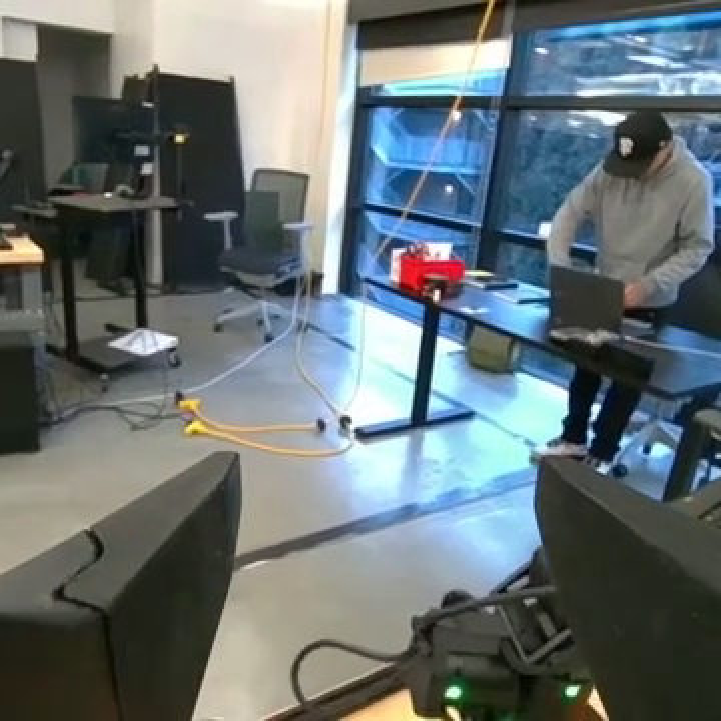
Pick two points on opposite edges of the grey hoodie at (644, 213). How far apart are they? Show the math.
Actual span ≈ 52.8 cm
Edges: (581, 184), (711, 245)
Span in the image = √((711 − 581)² + (245 − 184)²) = 144 px
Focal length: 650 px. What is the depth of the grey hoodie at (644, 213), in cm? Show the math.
Depth = focal length × actual span ÷ span in the image = 650 × 52.8 ÷ 144 = 238.3 cm
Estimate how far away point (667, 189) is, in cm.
223.9
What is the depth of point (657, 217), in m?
2.272
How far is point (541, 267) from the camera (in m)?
4.307
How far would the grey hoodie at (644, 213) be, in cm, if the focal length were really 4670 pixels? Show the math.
Depth = focal length × actual span ÷ span in the image = 4670 × 52.8 ÷ 144 = 1712.3 cm
